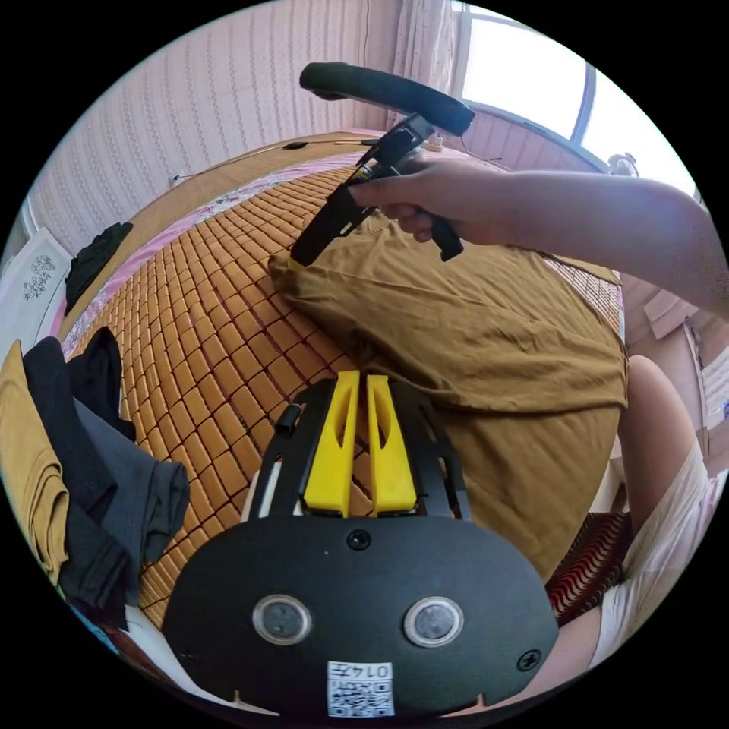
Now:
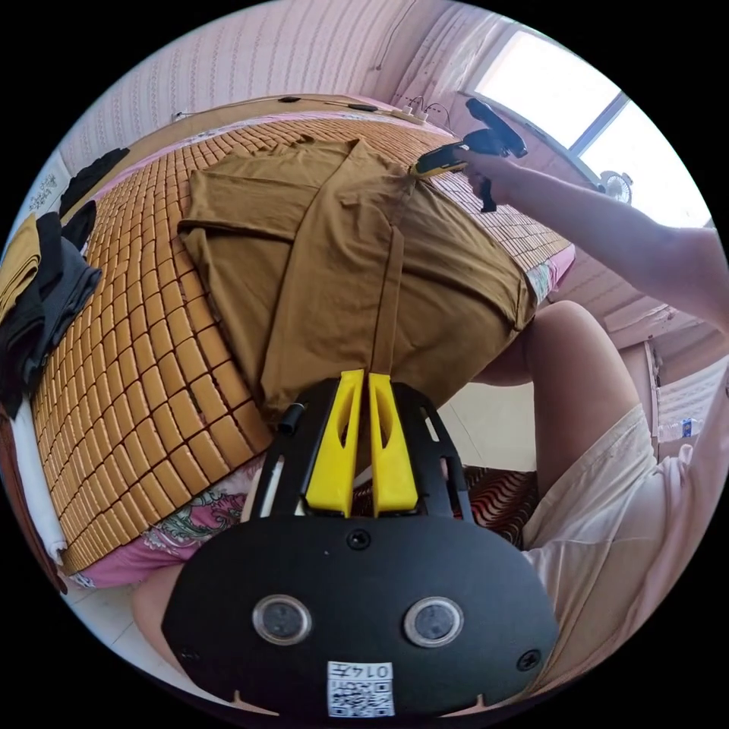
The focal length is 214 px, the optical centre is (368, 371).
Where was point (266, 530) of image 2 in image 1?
on the gripper
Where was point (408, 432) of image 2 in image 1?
on the gripper
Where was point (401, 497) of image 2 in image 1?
on the gripper
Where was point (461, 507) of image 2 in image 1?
on the gripper
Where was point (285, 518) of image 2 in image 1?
on the gripper
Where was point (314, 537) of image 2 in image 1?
on the gripper
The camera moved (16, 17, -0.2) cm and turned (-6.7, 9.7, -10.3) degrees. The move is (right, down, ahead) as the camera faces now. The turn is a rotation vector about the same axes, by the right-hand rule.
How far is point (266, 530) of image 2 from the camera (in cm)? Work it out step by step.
Match in image 1: it moves with the camera, so can't triangulate
Depth ≈ 4.5 cm
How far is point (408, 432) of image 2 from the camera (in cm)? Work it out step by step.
Match in image 1: it moves with the camera, so can't triangulate
Depth ≈ 8.4 cm
